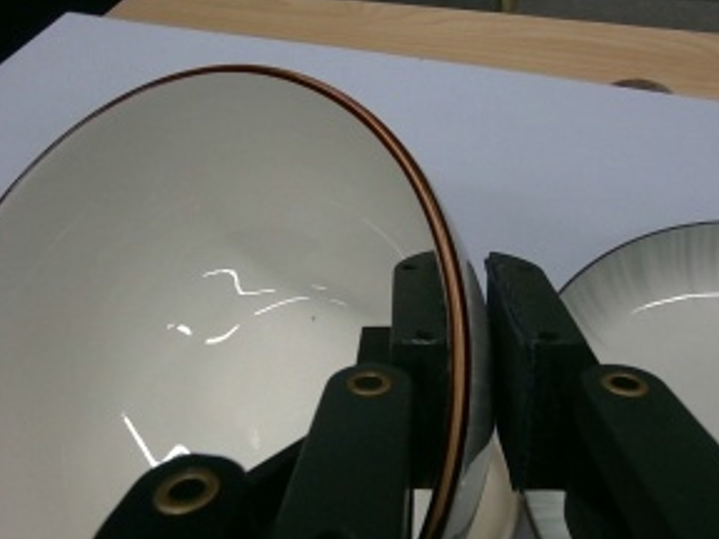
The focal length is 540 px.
<question>Of the two, point <26, 505> and point <290, 1>, which one is farther back?</question>
<answer>point <290, 1></answer>
<question>Need depth of point <393, 26> from the camera.</question>
<answer>445 millimeters</answer>
<question>How long would a straight line from point <712, 108> to point <36, 477> be?</question>
<answer>341 millimeters</answer>
<question>Estimate the distance that separates point <73, 83> and point <655, 106>.</question>
<answer>455 millimeters</answer>
<question>What's the z-distance of point <655, 106> from the camera?</question>
<answer>297 millimeters</answer>
<question>Need the farther of point <36, 477> and point <712, 108> from the camera.</question>
<answer>point <712, 108></answer>
<question>Q: distance between point <393, 26> and point <290, 1>?</question>
<answer>123 millimeters</answer>
